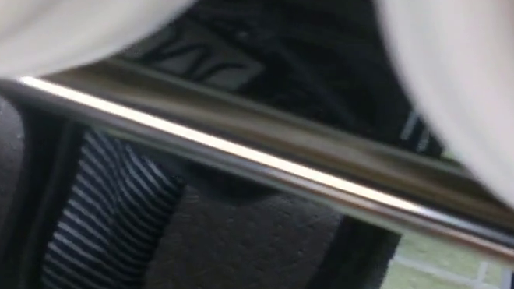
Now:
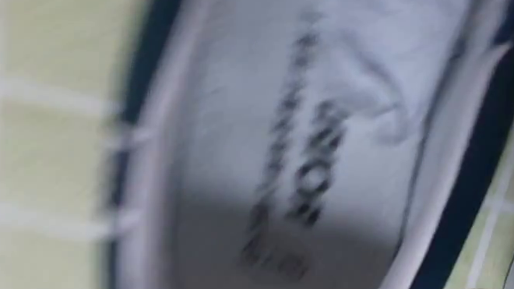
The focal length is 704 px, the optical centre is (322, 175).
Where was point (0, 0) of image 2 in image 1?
out of view
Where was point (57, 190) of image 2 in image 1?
out of view
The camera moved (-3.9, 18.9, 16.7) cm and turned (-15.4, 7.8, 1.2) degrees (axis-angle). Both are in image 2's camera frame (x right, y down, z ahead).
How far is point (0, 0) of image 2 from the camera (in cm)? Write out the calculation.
Match in image 1: out of view, so can't triangulate
Estimated depth ≈ 21.4 cm
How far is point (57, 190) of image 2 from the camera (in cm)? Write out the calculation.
Match in image 1: out of view, so can't triangulate
Estimated depth ≈ 23.2 cm
